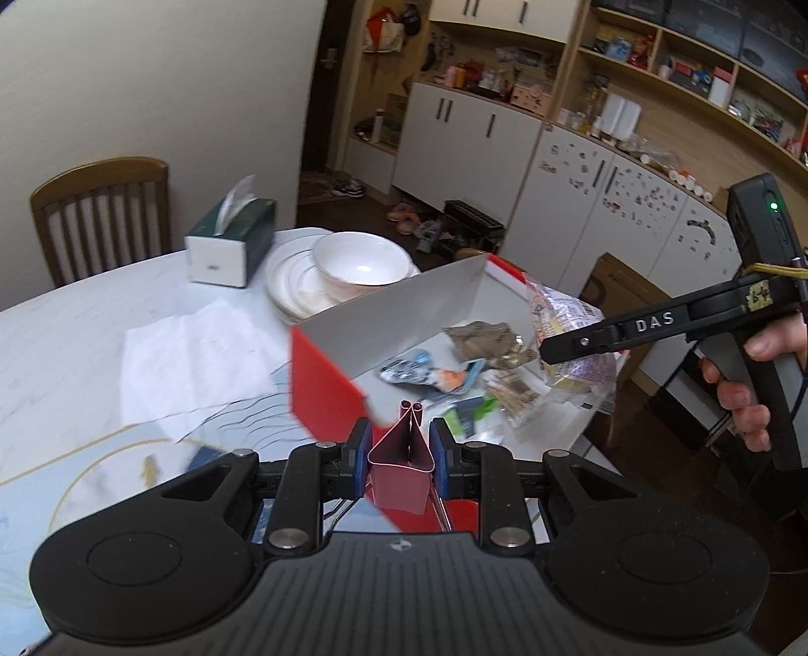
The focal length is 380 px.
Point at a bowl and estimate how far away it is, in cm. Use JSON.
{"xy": [346, 258], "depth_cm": 44.8}
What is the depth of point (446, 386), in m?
0.378
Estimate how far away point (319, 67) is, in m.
2.357
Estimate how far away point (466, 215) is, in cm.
204.7
